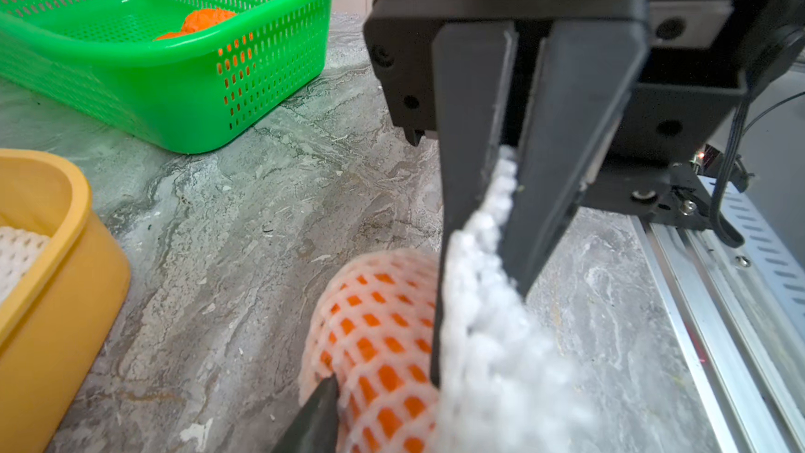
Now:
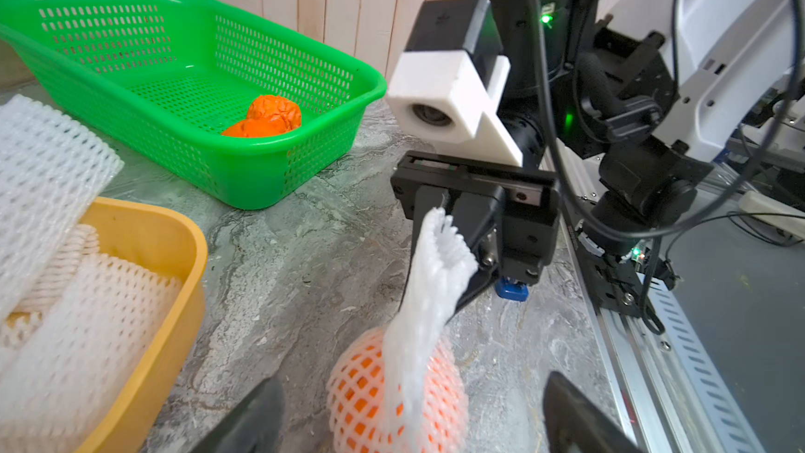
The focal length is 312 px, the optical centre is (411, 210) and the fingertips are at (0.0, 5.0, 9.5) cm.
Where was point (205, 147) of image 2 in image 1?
[89, 61]
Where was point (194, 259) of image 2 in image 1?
[70, 204]
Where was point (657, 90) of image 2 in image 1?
out of view
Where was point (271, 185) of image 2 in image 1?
[212, 116]
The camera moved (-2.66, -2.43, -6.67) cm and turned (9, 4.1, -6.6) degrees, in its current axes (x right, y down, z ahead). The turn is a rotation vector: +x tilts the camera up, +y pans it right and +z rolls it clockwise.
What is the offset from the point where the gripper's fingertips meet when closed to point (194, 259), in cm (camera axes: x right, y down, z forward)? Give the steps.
Same point in image 1: (70, 204)
Lens distortion: small
Without the rotation = (70, 204) rotated by (-9, -4.1, 6.6) degrees = (17, 211)
Disparity in x = 17 - 194 = -177 px
Pixels from centre = 17 - 411 = -394 px
Depth = (focal length * move right - pixels from centre * move ahead) / disparity = (312 * (-2.66) - (-394) * (-6.67)) / (-177) = (-829.92 - 2627.98) / (-177) = -3457.9 / (-177) = 19.5 cm
Right of the camera ≈ -13.6 cm
Down from the camera ≈ 2.9 cm
Offset = (right, down, depth) - fingertips = (-13.6, 2.9, 19.5) - (0.0, 5.0, 9.5) = (-13.6, -2.1, 10.0) cm
Between the fingers? no
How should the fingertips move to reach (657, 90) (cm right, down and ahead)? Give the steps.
Same point in image 1: out of view, so can't triangulate
Estimated depth ≈ 22.5 cm
Right of the camera ≈ 17.8 cm
Down from the camera ≈ -8.2 cm
Offset = (right, down, depth) - fingertips = (17.8, -8.2, 22.5) - (0.0, 5.0, 9.5) = (17.8, -13.2, 13.0) cm
Between the fingers? no
